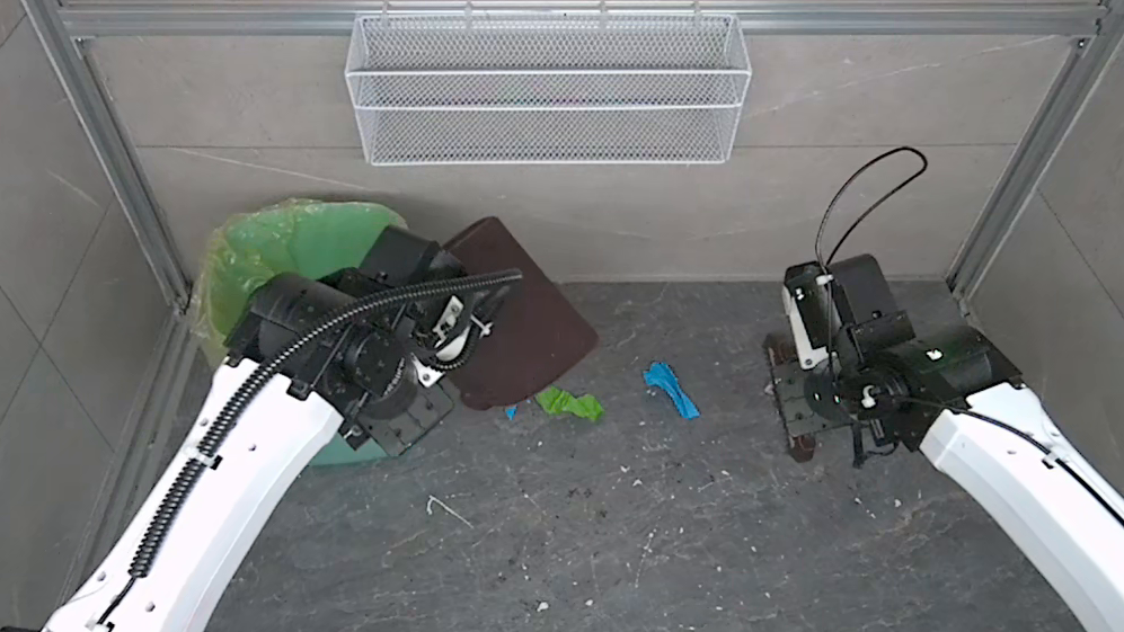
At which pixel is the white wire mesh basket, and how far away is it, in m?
(422, 90), 0.913 m
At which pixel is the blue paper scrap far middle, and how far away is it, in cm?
(661, 374), 110.7 cm
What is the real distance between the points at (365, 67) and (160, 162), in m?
0.362
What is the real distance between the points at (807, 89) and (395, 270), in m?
0.706
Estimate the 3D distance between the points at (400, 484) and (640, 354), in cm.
37.8
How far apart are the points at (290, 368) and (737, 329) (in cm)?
84.7
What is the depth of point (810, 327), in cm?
63.9
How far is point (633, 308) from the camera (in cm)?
120.4
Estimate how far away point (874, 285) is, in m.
0.610
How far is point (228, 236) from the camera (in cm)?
93.2
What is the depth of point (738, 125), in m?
0.921
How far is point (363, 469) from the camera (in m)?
1.035
